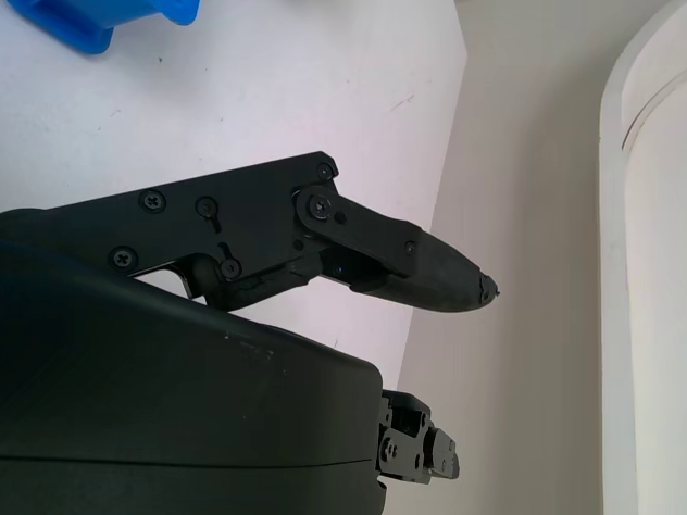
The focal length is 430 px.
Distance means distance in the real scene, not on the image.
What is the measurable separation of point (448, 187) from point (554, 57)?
34.5 cm

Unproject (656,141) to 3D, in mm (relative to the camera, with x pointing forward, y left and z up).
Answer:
(758, -570, 211)

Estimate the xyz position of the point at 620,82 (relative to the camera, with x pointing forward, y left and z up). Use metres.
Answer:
(0.674, -0.447, 0.284)

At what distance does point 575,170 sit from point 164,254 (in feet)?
2.624

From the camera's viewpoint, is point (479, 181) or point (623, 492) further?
point (479, 181)

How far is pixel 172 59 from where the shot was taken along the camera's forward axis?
0.258 m

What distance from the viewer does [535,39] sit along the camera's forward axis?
0.853m

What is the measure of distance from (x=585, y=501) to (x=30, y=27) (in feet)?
2.300

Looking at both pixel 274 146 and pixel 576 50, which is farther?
pixel 576 50

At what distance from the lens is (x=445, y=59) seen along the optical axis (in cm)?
72.3

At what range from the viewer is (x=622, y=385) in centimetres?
49.0

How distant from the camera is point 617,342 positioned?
0.515 meters

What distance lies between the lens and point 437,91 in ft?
2.266

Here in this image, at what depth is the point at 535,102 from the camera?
0.804m

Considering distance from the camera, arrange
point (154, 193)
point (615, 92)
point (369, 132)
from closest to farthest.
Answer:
point (154, 193) < point (369, 132) < point (615, 92)

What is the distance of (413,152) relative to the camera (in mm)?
611

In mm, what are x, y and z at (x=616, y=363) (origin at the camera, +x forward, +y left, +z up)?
(504, -330, -128)

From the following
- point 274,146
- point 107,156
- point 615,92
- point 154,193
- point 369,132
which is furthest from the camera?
point 615,92

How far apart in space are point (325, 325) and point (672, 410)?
0.537 metres

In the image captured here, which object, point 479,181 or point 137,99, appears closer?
point 137,99

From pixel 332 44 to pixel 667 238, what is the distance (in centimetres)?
64.0

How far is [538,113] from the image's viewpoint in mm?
794

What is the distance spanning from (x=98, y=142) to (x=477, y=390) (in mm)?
590
